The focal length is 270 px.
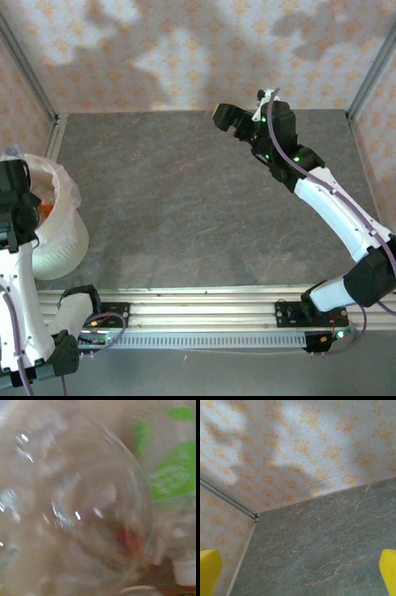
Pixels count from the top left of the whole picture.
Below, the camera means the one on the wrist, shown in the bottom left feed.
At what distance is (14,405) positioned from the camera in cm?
16.2

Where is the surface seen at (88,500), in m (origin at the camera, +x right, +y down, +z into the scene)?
(-0.007, 0.002, 0.203)

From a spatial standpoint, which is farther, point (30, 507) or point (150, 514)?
point (150, 514)

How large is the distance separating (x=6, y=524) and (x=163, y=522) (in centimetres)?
11.7

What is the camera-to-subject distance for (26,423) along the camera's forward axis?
0.185 metres

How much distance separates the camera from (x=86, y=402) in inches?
8.32

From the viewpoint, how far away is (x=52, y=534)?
0.191 m

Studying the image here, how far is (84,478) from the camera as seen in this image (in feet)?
0.676

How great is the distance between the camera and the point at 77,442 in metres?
0.210

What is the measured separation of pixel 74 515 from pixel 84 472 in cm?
3.4

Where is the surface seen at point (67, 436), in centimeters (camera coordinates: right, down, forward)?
(-2.4, -4.8, 20.7)

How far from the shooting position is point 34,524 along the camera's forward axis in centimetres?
19.0

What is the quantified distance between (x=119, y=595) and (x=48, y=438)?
4.73 inches

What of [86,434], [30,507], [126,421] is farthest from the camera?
[126,421]

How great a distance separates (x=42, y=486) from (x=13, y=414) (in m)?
0.056

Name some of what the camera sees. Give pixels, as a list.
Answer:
- clear bottle (52,527)
- green-labelled bottle (180,488)

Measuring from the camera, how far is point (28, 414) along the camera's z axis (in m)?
0.178
